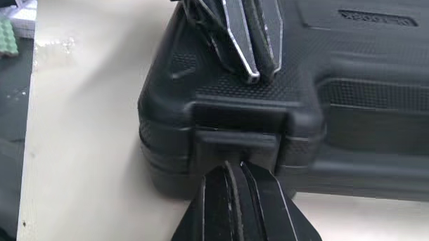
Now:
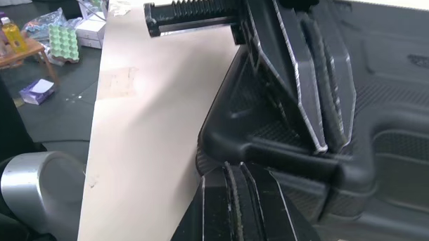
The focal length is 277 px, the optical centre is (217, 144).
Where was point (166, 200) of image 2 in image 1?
[113, 162]
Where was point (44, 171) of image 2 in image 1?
out of view
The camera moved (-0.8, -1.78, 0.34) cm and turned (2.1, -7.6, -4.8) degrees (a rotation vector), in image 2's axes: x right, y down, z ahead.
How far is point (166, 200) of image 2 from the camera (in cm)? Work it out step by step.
Match in image 1: (113, 162)
Lens distortion: small
Without the rotation = (113, 162) rotated by (-2.1, 7.6, 4.8) degrees = (151, 164)
Parallax in y = 164 - 200 = -36 px
Pixels from centre = 164 - 144 = 20 px
Depth = (focal length × move down - pixels from centre × move ahead) / parallax = (277 × (-1.78) - 20 × 0.34) / (-36) = (-493.06 - 6.8) / (-36) = -499.86 / (-36) = 13.9 cm
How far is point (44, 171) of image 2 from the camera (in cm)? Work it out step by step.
Match in image 1: out of view, so can't triangulate
Depth by eye ≈ 29.8 cm
